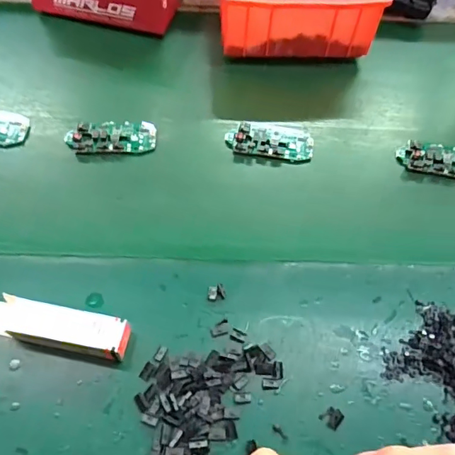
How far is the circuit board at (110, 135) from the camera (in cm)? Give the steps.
Opposite edges: (63, 138), (157, 137)
Actual span ≈ 10.5 cm
Span in pixels = √((157 − 63)² + (138 − 137)²) = 94 px
Focal length ≈ 460 px
Depth = focal length × actual span / span in pixels = 460 × 10.5 / 94 = 51.4 cm
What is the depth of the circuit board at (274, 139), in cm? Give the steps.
Opposite edges: (224, 134), (313, 149)
Actual span ≈ 10.3 cm
Span in pixels = √((313 − 224)² + (149 − 134)²) = 90 px
Depth = focal length × actual span / span in pixels = 460 × 10.3 / 90 = 52.6 cm
